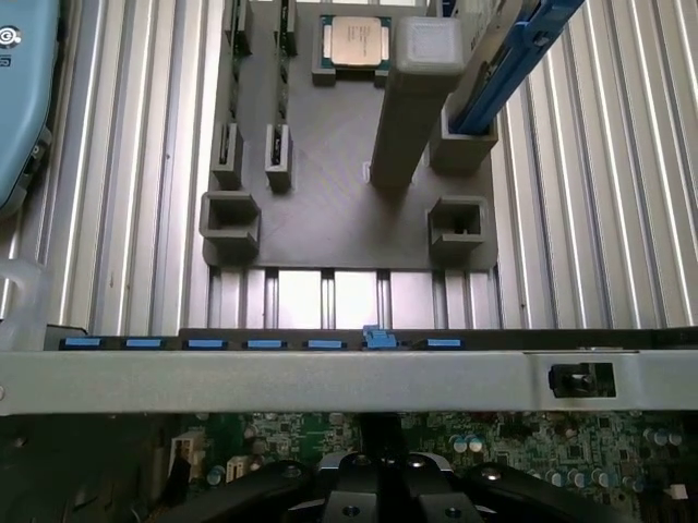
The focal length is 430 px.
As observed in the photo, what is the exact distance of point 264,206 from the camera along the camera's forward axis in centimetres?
30.7

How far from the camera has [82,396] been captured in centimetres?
11.7

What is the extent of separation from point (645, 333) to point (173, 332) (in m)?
0.32

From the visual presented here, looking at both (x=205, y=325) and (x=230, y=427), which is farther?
(x=205, y=325)

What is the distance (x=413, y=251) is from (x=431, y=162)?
0.221ft

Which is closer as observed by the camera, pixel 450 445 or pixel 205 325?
pixel 450 445

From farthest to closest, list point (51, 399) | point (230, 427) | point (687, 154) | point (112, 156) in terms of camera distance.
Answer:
point (687, 154) → point (112, 156) → point (230, 427) → point (51, 399)

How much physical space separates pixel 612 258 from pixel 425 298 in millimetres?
144

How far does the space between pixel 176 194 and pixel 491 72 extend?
22.7 cm

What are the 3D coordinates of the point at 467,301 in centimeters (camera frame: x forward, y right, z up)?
(30.5, 8.5, -2.5)

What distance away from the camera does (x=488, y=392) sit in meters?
0.12

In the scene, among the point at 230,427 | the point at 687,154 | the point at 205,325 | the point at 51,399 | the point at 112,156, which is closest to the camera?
the point at 51,399

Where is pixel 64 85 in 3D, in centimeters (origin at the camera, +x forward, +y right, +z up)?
(32.8, -21.9, 14.0)

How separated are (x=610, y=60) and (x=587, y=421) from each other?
11.61 inches

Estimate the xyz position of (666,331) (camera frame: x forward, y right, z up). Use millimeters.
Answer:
(280, 210, -43)

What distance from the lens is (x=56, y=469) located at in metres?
0.15

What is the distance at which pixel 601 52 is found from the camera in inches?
14.15

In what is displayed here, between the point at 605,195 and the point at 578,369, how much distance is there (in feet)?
0.84

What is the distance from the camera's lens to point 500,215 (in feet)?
1.05

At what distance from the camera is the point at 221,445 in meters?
0.26

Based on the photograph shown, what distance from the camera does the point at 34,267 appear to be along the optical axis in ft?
0.52

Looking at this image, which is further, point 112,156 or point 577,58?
point 577,58

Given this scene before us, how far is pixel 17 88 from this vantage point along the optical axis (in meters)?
0.28
